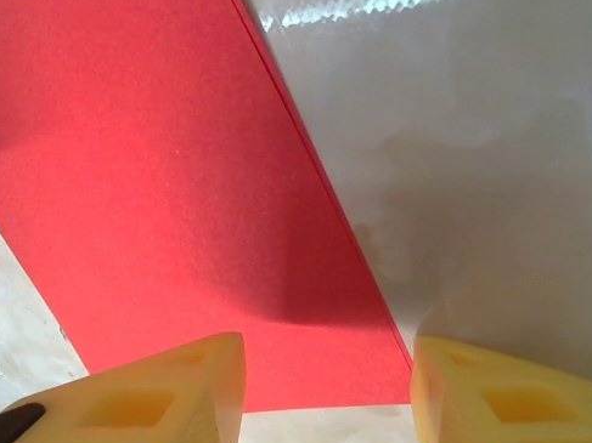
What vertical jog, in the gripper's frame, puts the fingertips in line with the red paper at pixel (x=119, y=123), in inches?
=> up 1.6
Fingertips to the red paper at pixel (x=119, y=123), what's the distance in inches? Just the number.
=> 2.4
